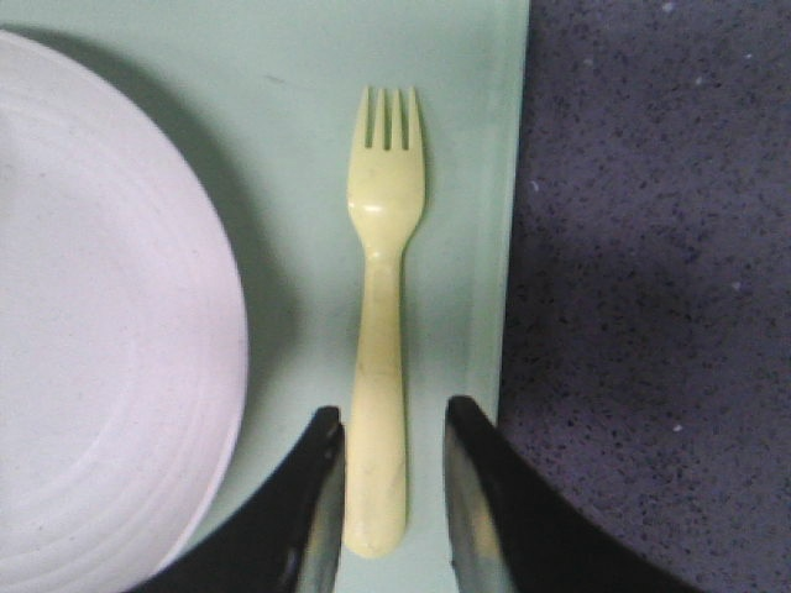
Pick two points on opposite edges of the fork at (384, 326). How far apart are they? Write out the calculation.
Physical size ≈ 15.2 cm
Edges: (382, 555), (387, 113)
Size in pixels = √((387 - 382)² + (555 - 113)²) = 442 px
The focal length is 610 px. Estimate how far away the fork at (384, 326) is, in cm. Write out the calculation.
Distance from the camera = focal length × physical size / size in pixels = 610 × 15.2 / 442 = 21.0 cm
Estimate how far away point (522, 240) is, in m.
0.217
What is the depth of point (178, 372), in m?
0.206
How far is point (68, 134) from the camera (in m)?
0.202
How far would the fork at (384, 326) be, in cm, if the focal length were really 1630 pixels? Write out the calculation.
Distance from the camera = focal length × physical size / size in pixels = 1630 × 15.2 / 442 = 56.1 cm
